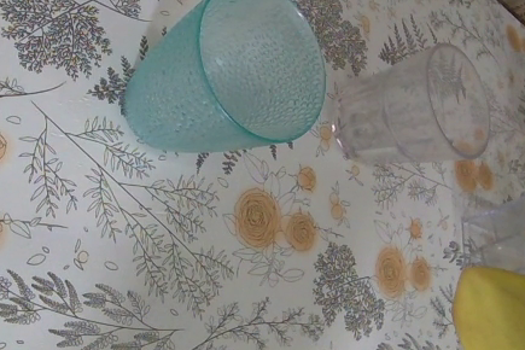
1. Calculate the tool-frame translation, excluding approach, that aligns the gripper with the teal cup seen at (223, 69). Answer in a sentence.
Move the gripper 6 mm to the right and 22 mm down.
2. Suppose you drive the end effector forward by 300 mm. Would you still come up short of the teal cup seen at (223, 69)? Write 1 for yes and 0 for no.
0
